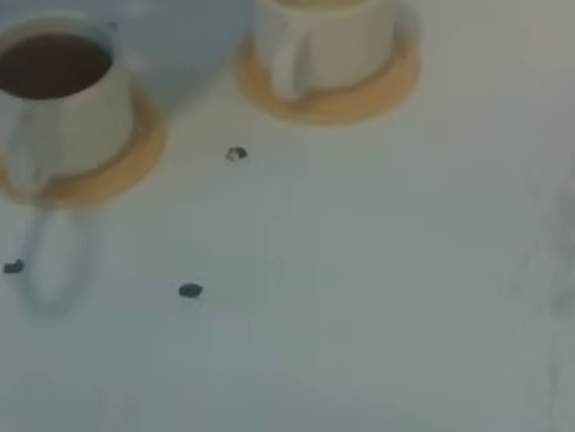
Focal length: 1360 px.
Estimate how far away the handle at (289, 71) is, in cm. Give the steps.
Physical size: about 2.8 cm
Edges: (289, 28), (289, 101)
Size in pixels = 101 - 28 = 73 px
Depth = focal length * physical size / size in pixels = 1360 * 2.8 / 73 = 52.2 cm
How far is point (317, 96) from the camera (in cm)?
53.9
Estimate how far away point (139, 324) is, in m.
0.475
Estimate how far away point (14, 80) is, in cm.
51.3
